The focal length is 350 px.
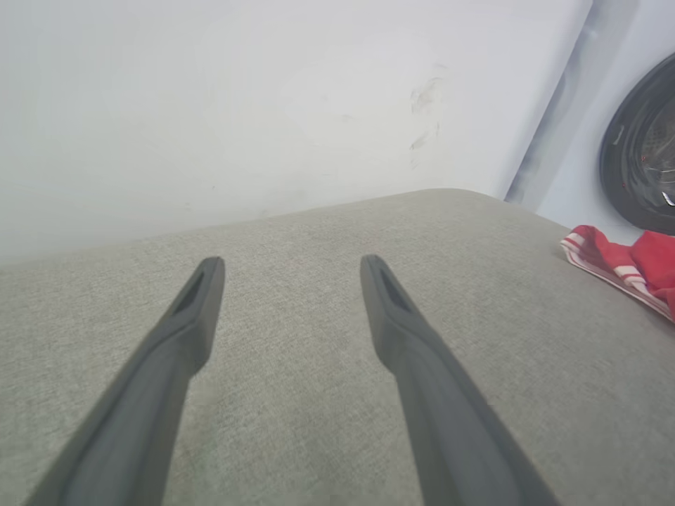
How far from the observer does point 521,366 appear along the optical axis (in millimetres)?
230

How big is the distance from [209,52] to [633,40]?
871mm

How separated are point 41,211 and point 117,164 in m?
0.102

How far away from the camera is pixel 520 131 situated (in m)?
0.882

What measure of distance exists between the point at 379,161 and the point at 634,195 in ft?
2.251

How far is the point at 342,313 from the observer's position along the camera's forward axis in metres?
0.240

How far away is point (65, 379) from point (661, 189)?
3.969 feet

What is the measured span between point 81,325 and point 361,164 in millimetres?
550

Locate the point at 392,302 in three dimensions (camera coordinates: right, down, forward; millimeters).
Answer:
(14, 12, 89)

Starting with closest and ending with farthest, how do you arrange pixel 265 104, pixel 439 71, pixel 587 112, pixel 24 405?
pixel 24 405, pixel 265 104, pixel 439 71, pixel 587 112

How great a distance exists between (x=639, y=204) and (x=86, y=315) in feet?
3.795

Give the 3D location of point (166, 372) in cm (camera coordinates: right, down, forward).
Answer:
(-3.4, 2.4, 6.6)

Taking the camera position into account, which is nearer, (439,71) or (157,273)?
(157,273)

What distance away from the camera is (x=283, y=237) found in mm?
326

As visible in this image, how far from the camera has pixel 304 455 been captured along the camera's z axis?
15.5cm

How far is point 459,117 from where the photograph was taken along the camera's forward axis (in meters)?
0.745

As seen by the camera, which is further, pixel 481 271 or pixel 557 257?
pixel 557 257

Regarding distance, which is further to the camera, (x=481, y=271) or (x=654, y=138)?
(x=654, y=138)

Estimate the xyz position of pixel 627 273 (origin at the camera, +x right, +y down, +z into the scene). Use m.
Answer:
(0.280, 0.019, 0.352)

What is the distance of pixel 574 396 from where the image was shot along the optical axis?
21.9 cm

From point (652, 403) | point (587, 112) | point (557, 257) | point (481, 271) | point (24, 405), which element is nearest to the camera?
point (24, 405)

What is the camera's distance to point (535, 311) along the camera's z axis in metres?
0.287

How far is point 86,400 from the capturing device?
0.152 meters
